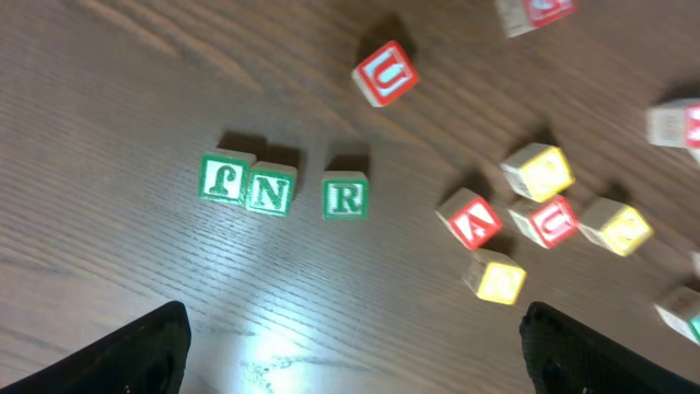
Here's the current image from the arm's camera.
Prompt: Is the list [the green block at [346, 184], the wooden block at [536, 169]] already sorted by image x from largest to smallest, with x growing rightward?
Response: no

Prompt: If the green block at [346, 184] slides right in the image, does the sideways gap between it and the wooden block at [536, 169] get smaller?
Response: yes

